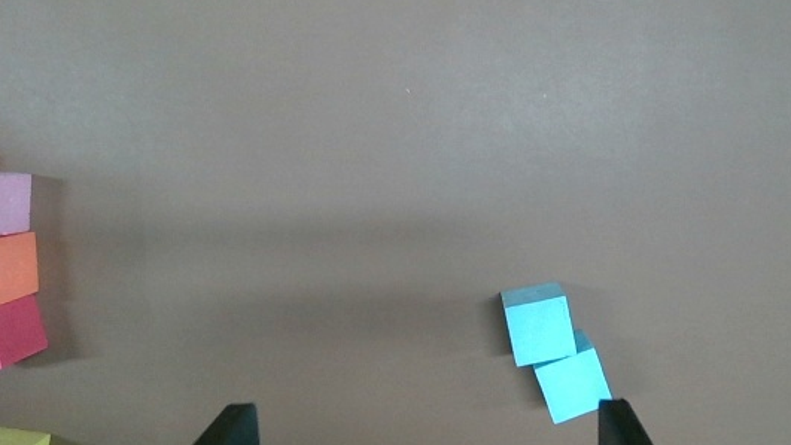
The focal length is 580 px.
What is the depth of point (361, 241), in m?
0.589
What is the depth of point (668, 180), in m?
0.587
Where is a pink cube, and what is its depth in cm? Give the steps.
Location: (9, 189)
Opposite edges: (9, 173), (9, 234)
Size in pixels = 234 - 173 = 61 px
Actual size ≈ 6.2 cm
Depth = focal length × actual size / size in pixels = 580 × 6.2 / 61 = 59.0 cm
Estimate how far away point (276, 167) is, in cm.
58.2
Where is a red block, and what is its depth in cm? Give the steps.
Location: (15, 329)
Opposite edges: (2, 305), (20, 359)
Size in pixels = √((20 - 2)² + (359 - 305)²) = 57 px
Actual size ≈ 5.7 cm
Depth = focal length × actual size / size in pixels = 580 × 5.7 / 57 = 58.0 cm
